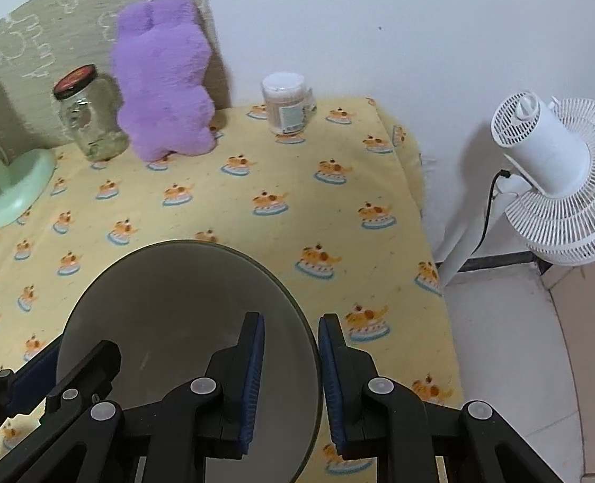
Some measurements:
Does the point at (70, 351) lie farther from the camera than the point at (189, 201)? no
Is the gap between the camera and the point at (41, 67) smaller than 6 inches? no
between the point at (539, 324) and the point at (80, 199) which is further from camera the point at (539, 324)
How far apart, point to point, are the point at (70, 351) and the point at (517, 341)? 48.0 inches
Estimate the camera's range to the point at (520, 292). 39.7 inches
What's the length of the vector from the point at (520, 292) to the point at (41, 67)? 58.6 inches
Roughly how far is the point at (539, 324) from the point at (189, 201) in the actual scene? 47.9 inches
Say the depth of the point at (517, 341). 36.0 inches
